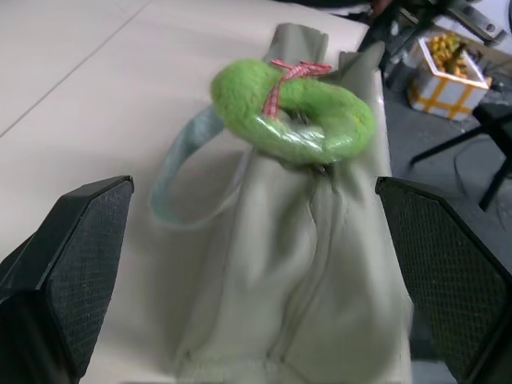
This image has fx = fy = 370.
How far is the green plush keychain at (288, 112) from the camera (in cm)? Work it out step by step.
Physical span ≈ 7.3 cm
Edges: (215, 107), (374, 118)
Span in pixels = √((374 - 215)² + (118 - 107)²) = 159 px
Distance from the camera = focal length · physical span / span in pixels = 370 · 7.3 / 159 = 17.0 cm
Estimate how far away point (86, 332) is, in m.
0.069
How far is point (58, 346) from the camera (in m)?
0.062
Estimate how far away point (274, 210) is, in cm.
15.7
